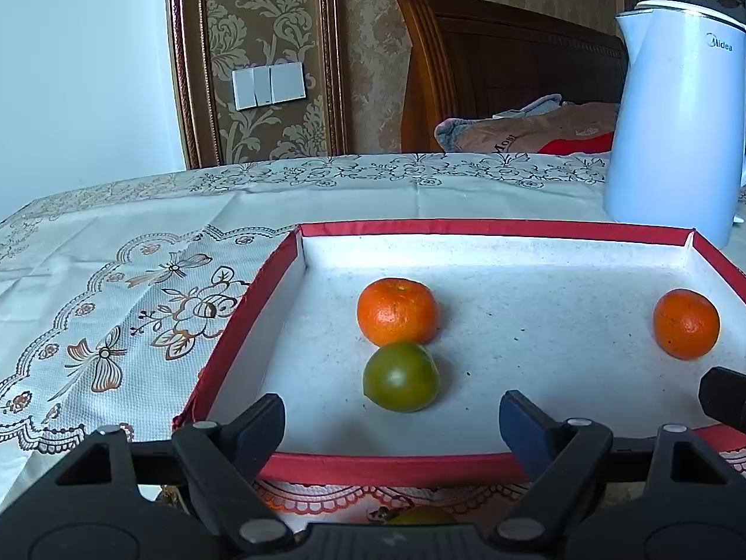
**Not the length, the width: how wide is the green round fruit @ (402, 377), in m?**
My estimate is 0.034 m.

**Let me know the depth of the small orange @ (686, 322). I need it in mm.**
Around 203 mm.

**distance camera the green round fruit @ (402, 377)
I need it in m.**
Maybe 0.189 m.

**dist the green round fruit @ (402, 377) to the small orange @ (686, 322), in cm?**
roughly 15.9 cm

